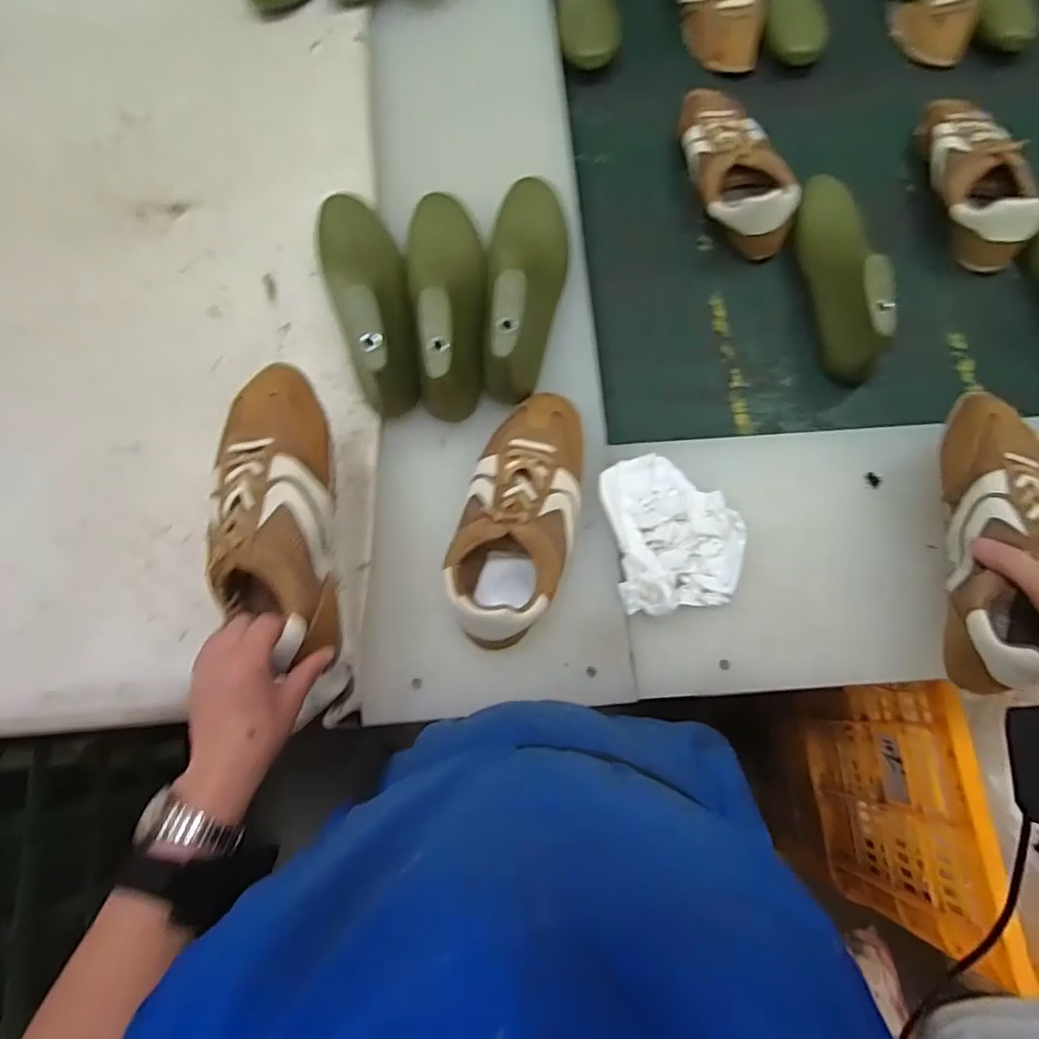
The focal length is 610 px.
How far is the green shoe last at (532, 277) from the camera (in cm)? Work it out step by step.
Edge pixels: (533, 177), (521, 401)
Actual size across the view ≈ 22.4 cm
Apparent size = √((533 − 521)² + (401 − 177)²) = 224 px
Depth = focal length × actual size / apparent size = 610 × 22.4 / 224 = 61.0 cm
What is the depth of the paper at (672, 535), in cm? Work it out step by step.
Edge pixels: (655, 453), (655, 616)
Actual size across the view ≈ 15.1 cm
Apparent size = 616 − 453 = 163 px
Depth = focal length × actual size / apparent size = 610 × 15.1 / 163 = 56.5 cm
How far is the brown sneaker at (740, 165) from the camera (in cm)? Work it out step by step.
Edge pixels: (683, 98), (783, 242)
Actual size across the view ≈ 20.9 cm
Apparent size = √((783 − 683)² + (242 − 98)²) = 175 px
Depth = focal length × actual size / apparent size = 610 × 20.9 / 175 = 72.9 cm
